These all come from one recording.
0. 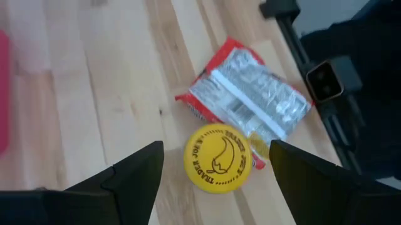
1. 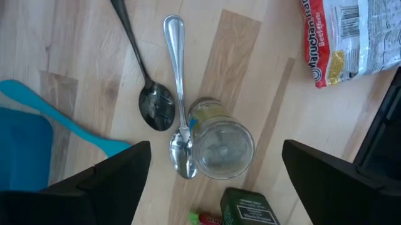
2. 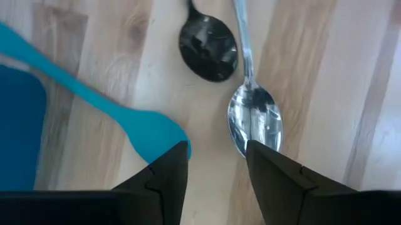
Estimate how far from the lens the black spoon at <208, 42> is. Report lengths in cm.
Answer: 13 cm
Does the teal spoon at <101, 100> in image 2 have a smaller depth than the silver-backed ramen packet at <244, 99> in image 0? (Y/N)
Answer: Y
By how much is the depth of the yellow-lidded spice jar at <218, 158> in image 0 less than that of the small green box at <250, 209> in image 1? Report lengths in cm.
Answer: 10 cm
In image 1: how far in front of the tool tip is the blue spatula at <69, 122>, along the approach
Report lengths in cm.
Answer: 11 cm
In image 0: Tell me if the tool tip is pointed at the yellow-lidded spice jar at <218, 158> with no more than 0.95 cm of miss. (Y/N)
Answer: N
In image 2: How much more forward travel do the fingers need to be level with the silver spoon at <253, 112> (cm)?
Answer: 3 cm
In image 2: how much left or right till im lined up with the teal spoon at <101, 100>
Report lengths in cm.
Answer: left 8 cm
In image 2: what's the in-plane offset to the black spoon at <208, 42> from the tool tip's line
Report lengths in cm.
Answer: left 1 cm, up 5 cm
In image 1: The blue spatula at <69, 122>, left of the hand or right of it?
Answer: left
